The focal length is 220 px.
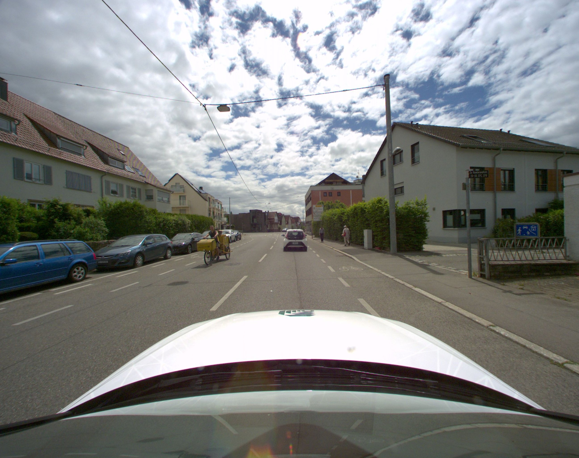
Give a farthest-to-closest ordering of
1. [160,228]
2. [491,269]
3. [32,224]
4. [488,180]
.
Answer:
[160,228], [488,180], [32,224], [491,269]

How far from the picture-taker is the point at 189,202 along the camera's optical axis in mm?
43968

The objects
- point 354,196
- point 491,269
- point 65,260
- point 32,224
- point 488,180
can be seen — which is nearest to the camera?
point 491,269

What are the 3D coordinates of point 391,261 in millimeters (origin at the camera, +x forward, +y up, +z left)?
(8981, -1399, -4043)

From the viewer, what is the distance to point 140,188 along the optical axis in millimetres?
28028

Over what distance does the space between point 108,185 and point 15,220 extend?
17.0 m

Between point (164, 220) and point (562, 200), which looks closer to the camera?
point (562, 200)

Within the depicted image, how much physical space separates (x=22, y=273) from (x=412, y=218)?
15.0 meters

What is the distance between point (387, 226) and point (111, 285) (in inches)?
470

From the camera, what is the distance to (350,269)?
802 centimetres

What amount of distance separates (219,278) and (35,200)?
20.2m

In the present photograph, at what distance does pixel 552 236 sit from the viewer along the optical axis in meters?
5.97

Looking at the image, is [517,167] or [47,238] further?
[517,167]

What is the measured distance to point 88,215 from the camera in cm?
1496

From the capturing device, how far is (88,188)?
20766 mm

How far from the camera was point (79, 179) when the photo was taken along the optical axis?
20.0 metres

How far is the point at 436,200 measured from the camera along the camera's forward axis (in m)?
16.2

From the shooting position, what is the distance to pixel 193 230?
24.5m

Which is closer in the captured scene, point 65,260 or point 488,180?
point 65,260

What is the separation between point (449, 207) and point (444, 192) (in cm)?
108

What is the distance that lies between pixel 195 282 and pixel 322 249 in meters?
10.8

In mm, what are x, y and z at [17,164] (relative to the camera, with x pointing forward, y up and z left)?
(15472, 4464, 19725)

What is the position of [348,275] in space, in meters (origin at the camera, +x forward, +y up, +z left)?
(6.99, -1.53, -1.78)
